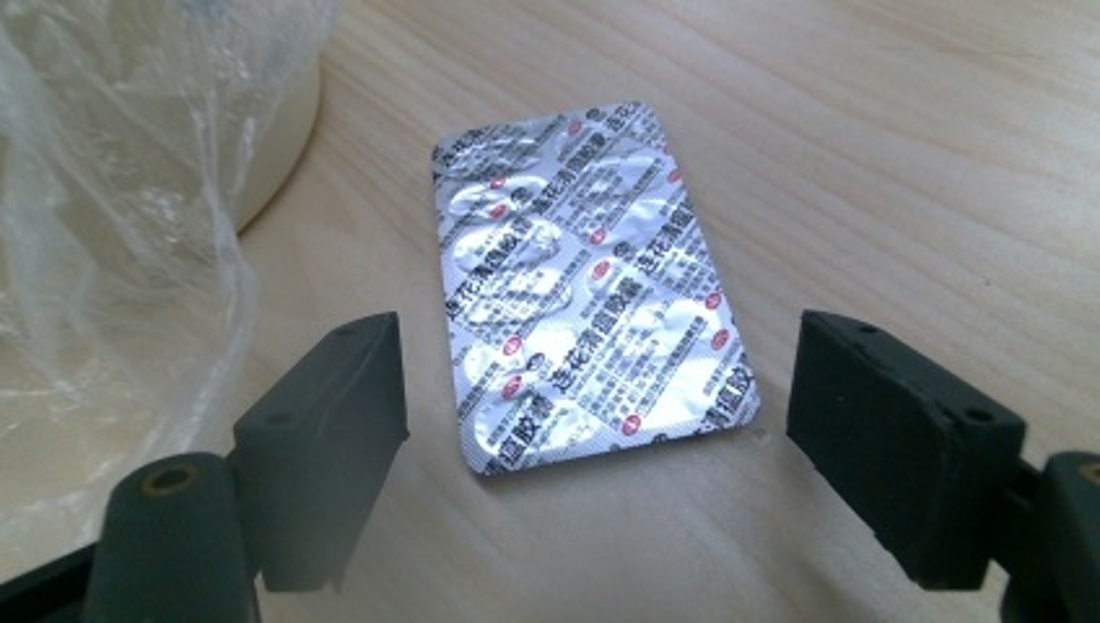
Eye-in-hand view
will need to grip the foil blister pack @ (590,284), how wide is it
(Unit: cm) 5.8 cm.
depth of the foil blister pack @ (590,284)
(Unit: cm) 11.9 cm.
